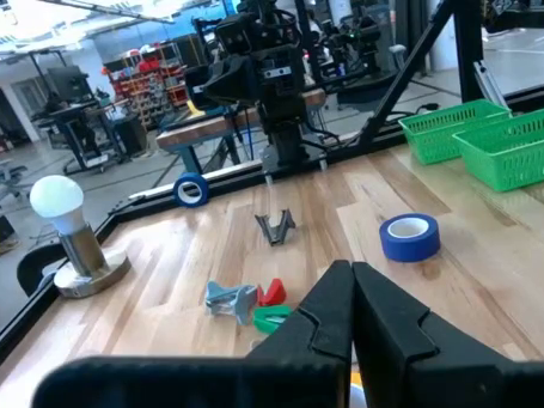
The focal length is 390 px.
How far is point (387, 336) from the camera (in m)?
0.070
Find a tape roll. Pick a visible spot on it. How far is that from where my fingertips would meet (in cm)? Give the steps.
Where the fingertips would meet: at (350, 286), depth ~ 11.0 cm
Tape roll: at (409, 232), depth ~ 42.9 cm
Ahead = object depth - fingertip depth = 42.9 - 11.0 = 31.9 cm
Right of the fingertips ~ 9.5 cm
Down from the fingertips ~ -0.4 cm
Total distance = sqrt(ahead**2 + right**2 + down**2) = sqrt(31.9**2 + 9.5**2 + (-0.4)**2) = 33.3 cm
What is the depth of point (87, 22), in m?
3.712
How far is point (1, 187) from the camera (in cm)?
394.5
